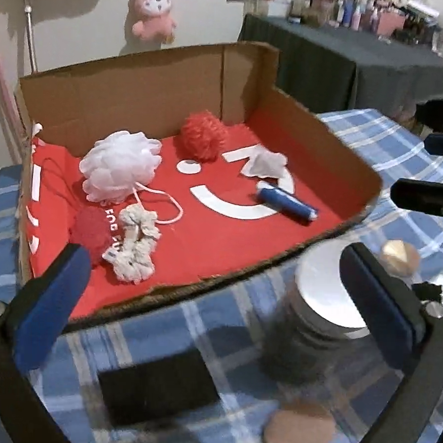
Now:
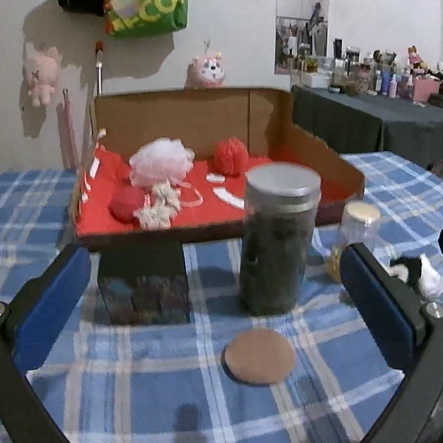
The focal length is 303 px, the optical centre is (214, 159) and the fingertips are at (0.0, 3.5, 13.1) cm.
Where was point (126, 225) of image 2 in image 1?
[96, 268]
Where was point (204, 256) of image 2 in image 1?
[209, 314]
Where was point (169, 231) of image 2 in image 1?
[159, 288]
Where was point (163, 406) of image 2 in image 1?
out of view
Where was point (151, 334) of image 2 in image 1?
[181, 435]
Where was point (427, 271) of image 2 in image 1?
out of view
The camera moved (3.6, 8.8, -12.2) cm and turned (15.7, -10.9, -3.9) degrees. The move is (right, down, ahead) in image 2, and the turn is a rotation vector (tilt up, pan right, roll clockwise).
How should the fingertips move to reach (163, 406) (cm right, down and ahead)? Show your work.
Same point in image 1: out of view, so can't triangulate
Estimated depth ≈ 15.7 cm
Right of the camera ≈ -3.5 cm
Down from the camera ≈ 17.2 cm
Offset = (right, down, depth) - fingertips = (-3.5, 17.2, 15.7) - (0.0, 3.5, 13.1) = (-3.5, 13.7, 2.6) cm
If I closed now, would that point be between the fingertips? no
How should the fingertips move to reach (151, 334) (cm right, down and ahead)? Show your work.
Same point in image 1: (181, 435)
Lens distortion: too large to triangulate
Estimated depth ≈ 21.6 cm
Right of the camera ≈ -5.2 cm
Down from the camera ≈ 14.4 cm
Offset = (right, down, depth) - fingertips = (-5.2, 14.4, 21.6) - (0.0, 3.5, 13.1) = (-5.2, 10.9, 8.5) cm
If I closed now, would that point be between the fingertips? no
